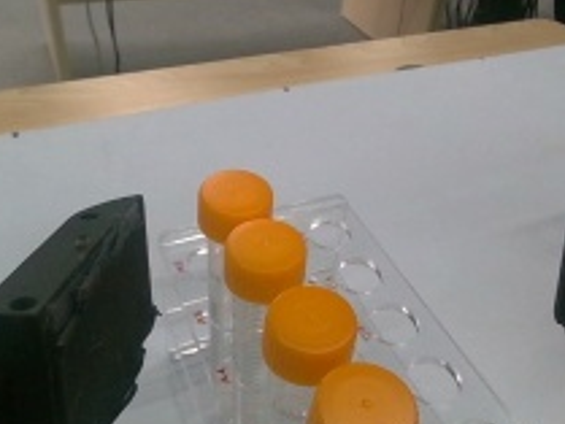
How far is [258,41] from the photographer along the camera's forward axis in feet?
7.077

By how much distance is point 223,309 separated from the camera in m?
0.187

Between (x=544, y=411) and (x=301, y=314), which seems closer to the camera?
(x=301, y=314)

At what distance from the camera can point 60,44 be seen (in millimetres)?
1583

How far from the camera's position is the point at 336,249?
22.4 centimetres

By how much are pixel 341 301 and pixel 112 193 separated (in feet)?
0.814

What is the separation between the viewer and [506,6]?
149.7 centimetres

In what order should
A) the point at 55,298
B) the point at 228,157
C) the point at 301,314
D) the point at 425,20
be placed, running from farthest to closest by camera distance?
the point at 425,20 > the point at 228,157 > the point at 301,314 > the point at 55,298

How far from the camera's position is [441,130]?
43.5 cm

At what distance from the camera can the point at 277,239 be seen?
148mm

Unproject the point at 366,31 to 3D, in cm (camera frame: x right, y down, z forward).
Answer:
(31.8, -68.6, 223.5)

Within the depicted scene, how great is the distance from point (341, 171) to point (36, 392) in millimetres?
328

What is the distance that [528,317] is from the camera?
296 mm

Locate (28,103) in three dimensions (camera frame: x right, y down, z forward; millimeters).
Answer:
(-196, -83, 457)

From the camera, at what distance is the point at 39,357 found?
6.6cm

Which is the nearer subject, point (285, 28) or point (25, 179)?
point (25, 179)

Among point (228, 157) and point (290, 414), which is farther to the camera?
point (228, 157)

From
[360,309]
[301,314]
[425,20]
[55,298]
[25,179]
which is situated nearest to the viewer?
[55,298]

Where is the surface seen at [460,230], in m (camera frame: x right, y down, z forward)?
(0.106, 0.011, 0.346)

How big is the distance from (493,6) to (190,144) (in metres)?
1.339

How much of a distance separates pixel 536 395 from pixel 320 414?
7.42 inches

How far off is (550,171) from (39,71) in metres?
1.844
